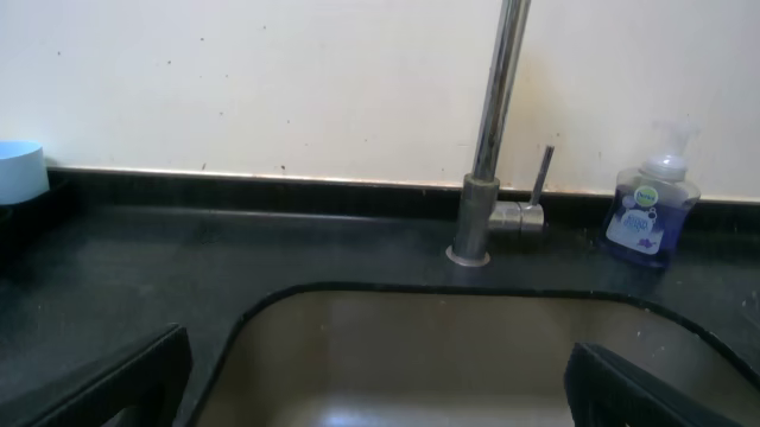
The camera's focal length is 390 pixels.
Measured along the approach axis, the fingertips are short of the blue soap bottle at x=652, y=214 by 31 centimetres.
In the pointing direction, the distance still to close between the jaws and the faucet at x=499, y=132 is 30 centimetres.
To center on the faucet at x=499, y=132, the arm must translate right.
For alignment with the blue soap bottle at x=652, y=214, the direction of travel is right.
